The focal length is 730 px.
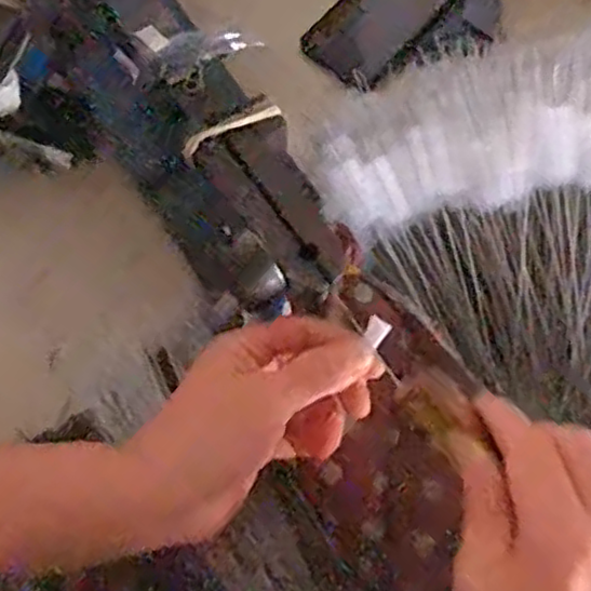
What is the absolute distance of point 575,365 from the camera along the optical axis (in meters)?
0.463

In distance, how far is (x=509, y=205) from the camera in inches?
16.57

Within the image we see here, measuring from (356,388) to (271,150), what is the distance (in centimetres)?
15.1

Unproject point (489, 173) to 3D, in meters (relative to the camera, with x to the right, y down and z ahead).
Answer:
(0.113, -0.072, 0.413)

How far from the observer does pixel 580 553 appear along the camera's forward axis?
0.258 meters

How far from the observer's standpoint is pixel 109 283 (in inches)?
21.23

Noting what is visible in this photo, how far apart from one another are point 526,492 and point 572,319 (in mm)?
204

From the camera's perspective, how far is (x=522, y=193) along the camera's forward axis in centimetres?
41.2

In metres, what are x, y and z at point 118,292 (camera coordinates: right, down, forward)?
(-0.127, -0.005, 0.539)

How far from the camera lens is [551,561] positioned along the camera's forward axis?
0.264 metres

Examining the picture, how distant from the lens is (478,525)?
0.955ft

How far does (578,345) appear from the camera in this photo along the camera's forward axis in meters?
0.459

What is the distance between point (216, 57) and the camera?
0.409m

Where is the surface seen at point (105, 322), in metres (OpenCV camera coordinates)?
(-0.135, 0.016, 0.534)

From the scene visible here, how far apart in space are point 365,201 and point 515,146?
0.311ft

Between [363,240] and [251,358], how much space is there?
15.1 cm

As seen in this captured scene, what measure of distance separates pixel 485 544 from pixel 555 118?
0.714 ft
